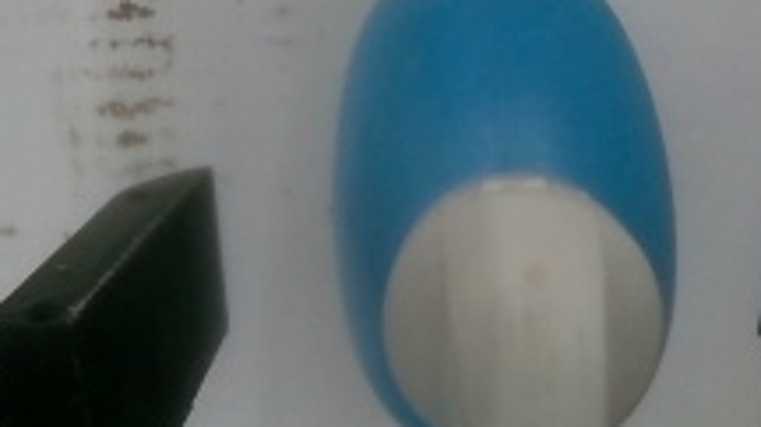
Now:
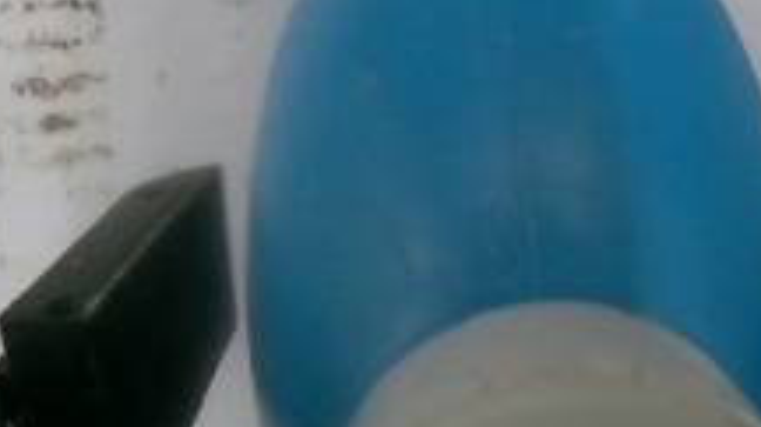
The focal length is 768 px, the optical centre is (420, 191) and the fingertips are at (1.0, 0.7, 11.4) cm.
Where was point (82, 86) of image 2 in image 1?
[154, 109]
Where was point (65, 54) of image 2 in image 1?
[140, 83]
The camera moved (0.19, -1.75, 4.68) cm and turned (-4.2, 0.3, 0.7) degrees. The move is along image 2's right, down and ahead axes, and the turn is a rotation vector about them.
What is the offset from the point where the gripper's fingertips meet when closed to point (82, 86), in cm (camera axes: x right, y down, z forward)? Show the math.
Same point in image 1: (154, 109)
Lens distortion: small
Corrected for the turn = (154, 109) rotated by (4.2, -0.3, -0.7) degrees = (145, 55)
Parallax in x = 145 - 82 = 63 px
Pixels from centre = 145 - 420 = -275 px
Depth = (focal length * move right - pixels from centre * move ahead) / parallax = (768 * 0.19 - (-275) * 4.68) / 63 = (145.92 - (-1287)) / 63 = 1432.92 / 63 = 22.7 cm
Right of the camera = (x - centre x) * depth / focal length = (82 - 420) * 22.7 / 768 = -10.0 cm
Down from the camera = (y - centre y) * depth / focal length = (86 - 191) * 22.7 / 768 = -3.1 cm
From the fingertips = (right, down, depth) - fingertips = (-10.0, -3.1, 22.7) - (1.0, 0.7, 11.4) = (-11.0, -3.8, 11.3) cm
Between the fingers? no
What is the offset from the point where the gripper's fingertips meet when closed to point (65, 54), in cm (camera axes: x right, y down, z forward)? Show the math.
Same point in image 1: (140, 83)
Lens distortion: small
Corrected for the turn = (140, 83) rotated by (4.2, -0.3, -0.7) degrees = (130, 28)
Parallax in x = 130 - 65 = 65 px
Pixels from centre = 130 - 420 = -290 px
Depth = (focal length * move right - pixels from centre * move ahead) / parallax = (768 * 0.19 - (-290) * 4.68) / 65 = (145.92 - (-1357.2)) / 65 = 1503.12 / 65 = 23.1 cm
Right of the camera = (x - centre x) * depth / focal length = (65 - 420) * 23.1 / 768 = -10.7 cm
Down from the camera = (y - centre y) * depth / focal length = (54 - 191) * 23.1 / 768 = -4.1 cm
From the fingertips = (right, down, depth) - fingertips = (-10.7, -4.1, 23.1) - (1.0, 0.7, 11.4) = (-11.7, -4.8, 11.7) cm
Between the fingers? no
